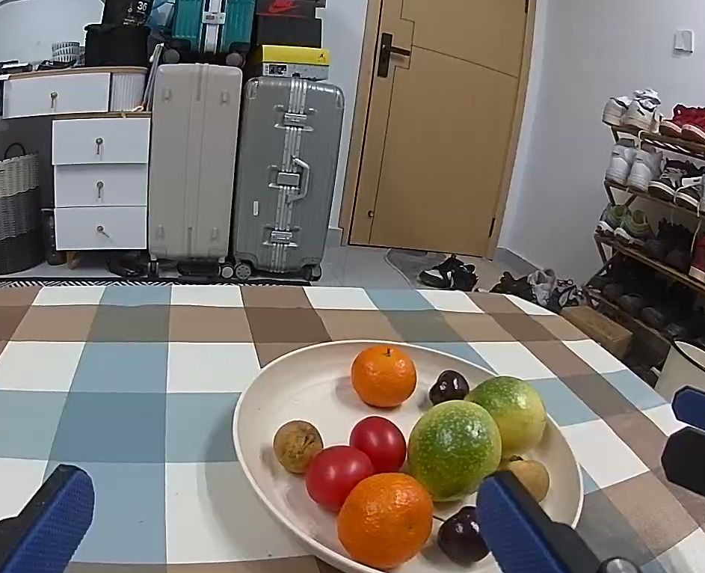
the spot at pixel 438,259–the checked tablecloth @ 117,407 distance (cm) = 246
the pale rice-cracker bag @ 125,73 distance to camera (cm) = Pale rice-cracker bag not visible.
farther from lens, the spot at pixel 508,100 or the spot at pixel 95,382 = spot at pixel 508,100
